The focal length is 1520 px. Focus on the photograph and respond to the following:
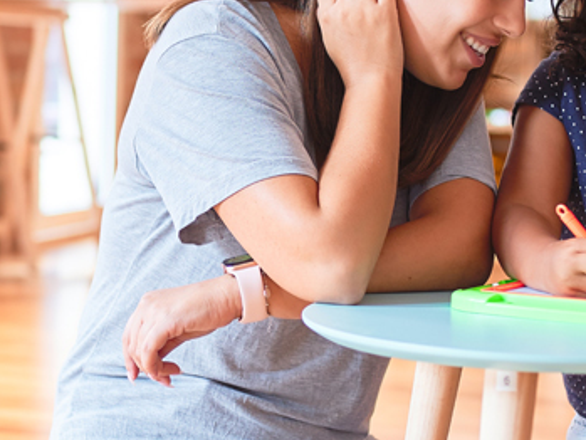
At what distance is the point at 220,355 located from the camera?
43.3 inches

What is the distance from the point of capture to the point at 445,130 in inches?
46.1

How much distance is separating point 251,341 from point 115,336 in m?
0.10

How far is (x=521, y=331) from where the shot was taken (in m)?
0.91

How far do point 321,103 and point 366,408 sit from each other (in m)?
0.25

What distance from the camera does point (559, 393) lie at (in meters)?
2.81

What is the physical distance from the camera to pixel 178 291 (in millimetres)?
1011

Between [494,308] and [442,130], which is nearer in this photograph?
[494,308]

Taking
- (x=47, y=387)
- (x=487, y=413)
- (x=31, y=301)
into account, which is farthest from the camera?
(x=31, y=301)

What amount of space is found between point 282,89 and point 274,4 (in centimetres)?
11

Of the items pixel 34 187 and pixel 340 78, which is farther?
pixel 34 187

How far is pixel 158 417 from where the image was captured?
109cm

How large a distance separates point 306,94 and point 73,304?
2556mm

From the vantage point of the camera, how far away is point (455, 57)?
1089 millimetres

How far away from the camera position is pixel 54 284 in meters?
3.97

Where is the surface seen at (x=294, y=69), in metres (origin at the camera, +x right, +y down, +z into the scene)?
(0.00, -0.11, 1.11)

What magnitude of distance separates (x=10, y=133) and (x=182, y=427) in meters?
3.15

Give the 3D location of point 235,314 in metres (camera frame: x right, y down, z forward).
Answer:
(-0.04, 0.06, 1.02)

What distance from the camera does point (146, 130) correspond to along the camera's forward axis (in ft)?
3.51

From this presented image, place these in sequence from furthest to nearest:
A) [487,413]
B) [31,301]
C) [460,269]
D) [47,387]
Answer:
[31,301] > [47,387] > [460,269] > [487,413]

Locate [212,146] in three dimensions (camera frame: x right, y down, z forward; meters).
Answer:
(-0.05, -0.05, 1.02)

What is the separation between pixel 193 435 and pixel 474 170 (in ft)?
1.01
